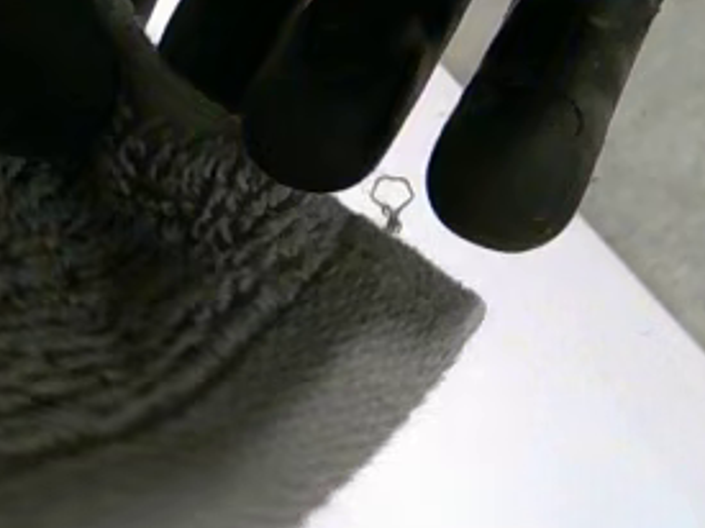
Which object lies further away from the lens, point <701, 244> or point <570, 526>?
point <701, 244>

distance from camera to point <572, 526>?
35.2 cm

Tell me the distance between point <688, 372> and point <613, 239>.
8.8 cm

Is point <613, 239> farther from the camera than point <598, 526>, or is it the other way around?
point <613, 239>

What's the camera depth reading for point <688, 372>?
55.0 cm

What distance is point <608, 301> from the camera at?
53.0 cm

